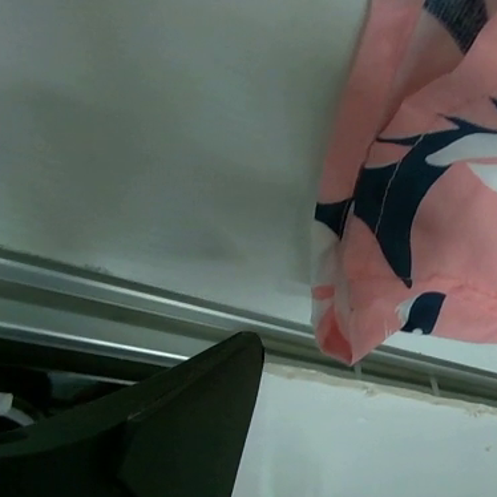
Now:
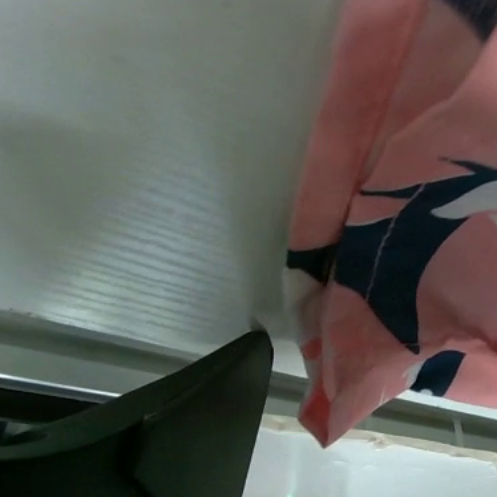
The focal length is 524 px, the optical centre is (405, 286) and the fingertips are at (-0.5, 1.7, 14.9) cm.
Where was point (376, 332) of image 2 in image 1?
[381, 265]
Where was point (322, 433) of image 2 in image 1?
[347, 354]
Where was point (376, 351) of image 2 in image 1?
[380, 283]
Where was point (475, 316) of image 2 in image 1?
[454, 255]
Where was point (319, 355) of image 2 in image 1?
[333, 295]
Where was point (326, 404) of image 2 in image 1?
[341, 334]
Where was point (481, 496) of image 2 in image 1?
[457, 454]
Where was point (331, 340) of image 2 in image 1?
[347, 271]
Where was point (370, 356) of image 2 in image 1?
[375, 287]
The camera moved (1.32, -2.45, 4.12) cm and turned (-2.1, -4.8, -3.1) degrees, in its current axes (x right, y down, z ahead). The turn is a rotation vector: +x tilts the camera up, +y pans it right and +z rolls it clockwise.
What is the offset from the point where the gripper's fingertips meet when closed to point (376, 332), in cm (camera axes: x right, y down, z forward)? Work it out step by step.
In image 1: (381, 265)
Lens distortion: small
Corrected for the turn = (381, 265) rotated by (2.1, 4.8, 3.1) degrees = (427, 246)
Disparity in y = 246 - 332 = -86 px
Pixels from centre = 246 - 286 = -40 px
Depth = (focal length × move down - pixels from centre × move ahead) / disparity = (524 × (-2.45) - (-40) × 4.12) / (-86) = (-1283.8 - (-164.8)) / (-86) = -1119 / (-86) = 13.0 cm
Right of the camera = (x - centre x) × depth / focal length = (376 - 405) × 13.0 / 524 = -0.7 cm
Down from the camera = (y - centre y) × depth / focal length = (332 - 286) × 13.0 / 524 = 1.1 cm
From the fingertips = (right, down, depth) - fingertips = (-0.7, 1.1, 13.0) - (-0.5, 1.7, 14.9) = (-0.2, -0.6, -1.9) cm
Between the fingers? no
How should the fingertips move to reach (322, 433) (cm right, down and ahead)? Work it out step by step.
In image 1: (347, 354)
Lens distortion: small
Corrected for the turn = (347, 354) rotated by (2.1, 4.8, 3.1) degrees = (388, 332)
Disparity in y = 332 - 433 = -101 px
Pixels from centre = 332 - 286 = 46 px
Depth = (focal length × move down - pixels from centre × move ahead) / disparity = (524 × (-2.45) - 46 × 4.12) / (-101) = (-1283.8 - 189.52) / (-101) = -1473.32 / (-101) = 14.6 cm
Right of the camera = (x - centre x) × depth / focal length = (322 - 405) × 14.6 / 524 = -2.3 cm
Down from the camera = (y - centre y) × depth / focal length = (433 - 286) × 14.6 / 524 = 4.1 cm
From the fingertips = (right, down, depth) - fingertips = (-2.3, 4.1, 14.6) - (-0.5, 1.7, 14.9) = (-1.8, 2.4, -0.3) cm
Between the fingers? maybe
